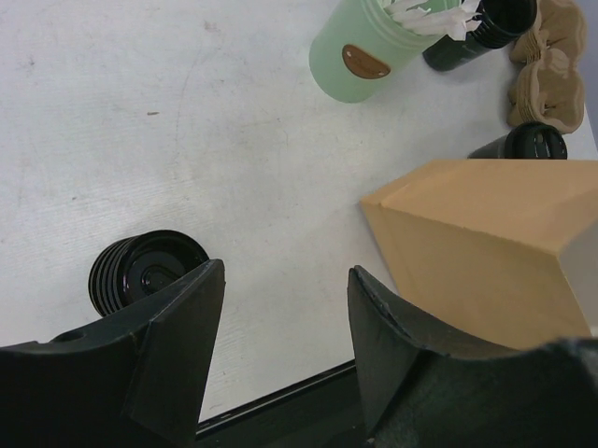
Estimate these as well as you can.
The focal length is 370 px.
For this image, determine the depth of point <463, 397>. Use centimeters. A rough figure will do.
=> 5 centimeters
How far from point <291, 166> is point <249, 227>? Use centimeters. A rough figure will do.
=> 9 centimeters
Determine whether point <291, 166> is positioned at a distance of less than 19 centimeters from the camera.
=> nope
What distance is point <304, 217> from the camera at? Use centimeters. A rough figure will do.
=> 46 centimeters
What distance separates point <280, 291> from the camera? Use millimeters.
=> 441 millimeters
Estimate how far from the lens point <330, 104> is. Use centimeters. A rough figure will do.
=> 48 centimeters
